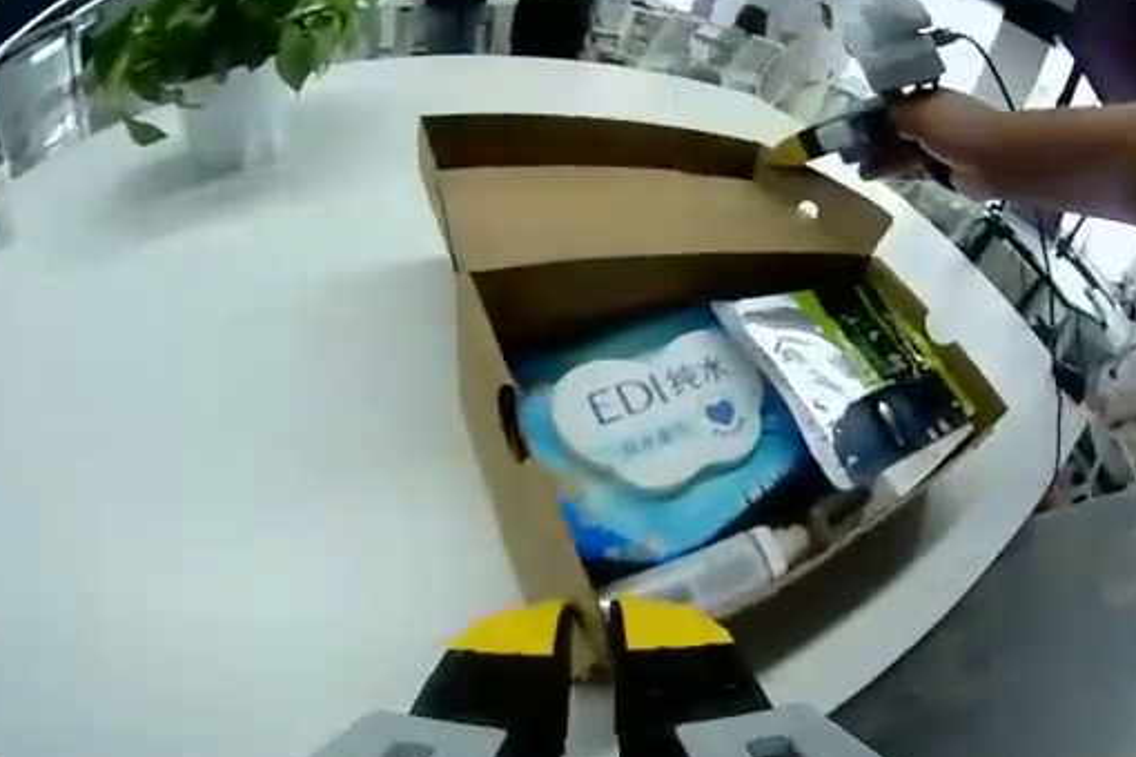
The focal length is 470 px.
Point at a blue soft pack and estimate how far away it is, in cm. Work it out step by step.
Pixel: (655, 424)
Edge pixels: (614, 332), (711, 540)
Size in the image = √((711 − 614)² + (540 − 332)²) = 230 px
Real size ≈ 11.5 cm
Distance from the camera = focal length × real size / size in the image = 470 × 11.5 / 230 = 23.5 cm
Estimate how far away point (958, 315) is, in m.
0.491
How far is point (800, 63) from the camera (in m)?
2.620
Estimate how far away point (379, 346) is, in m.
0.268
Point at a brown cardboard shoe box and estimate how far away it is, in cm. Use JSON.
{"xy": [582, 223], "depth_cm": 23.4}
